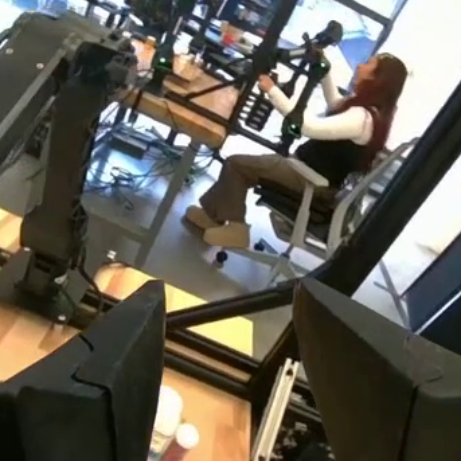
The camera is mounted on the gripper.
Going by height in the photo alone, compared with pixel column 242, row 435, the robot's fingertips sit higher.
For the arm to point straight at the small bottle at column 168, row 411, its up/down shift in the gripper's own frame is 313 millimetres down.
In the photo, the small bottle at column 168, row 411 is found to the left of the gripper.
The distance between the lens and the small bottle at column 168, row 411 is 491 millimetres.
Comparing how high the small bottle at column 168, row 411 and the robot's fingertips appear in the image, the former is lower.
